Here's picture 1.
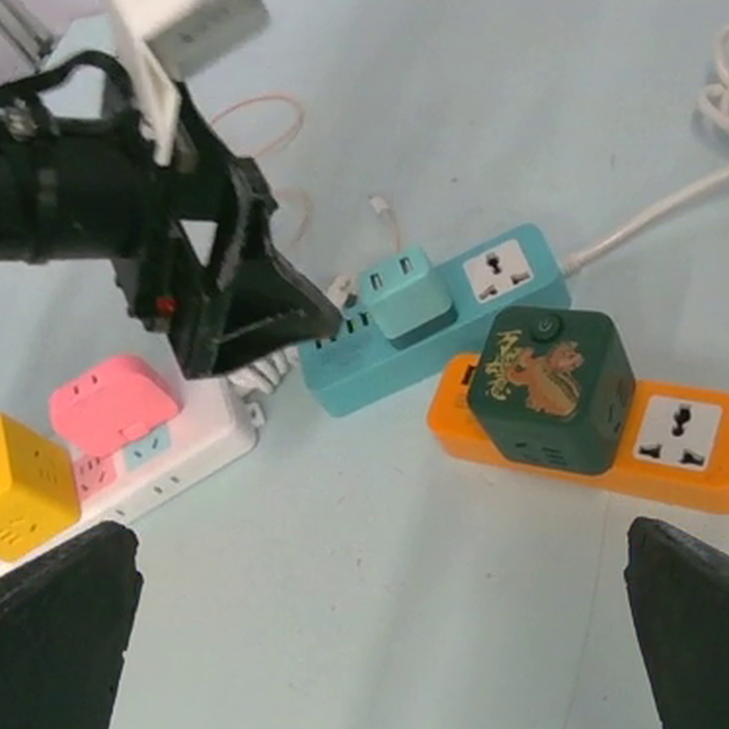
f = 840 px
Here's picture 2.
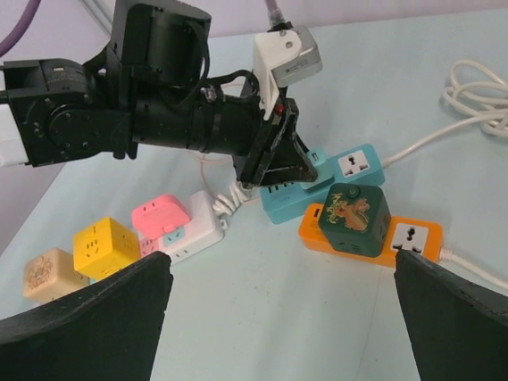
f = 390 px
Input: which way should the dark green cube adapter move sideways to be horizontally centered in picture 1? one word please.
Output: left
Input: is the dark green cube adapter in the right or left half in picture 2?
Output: right
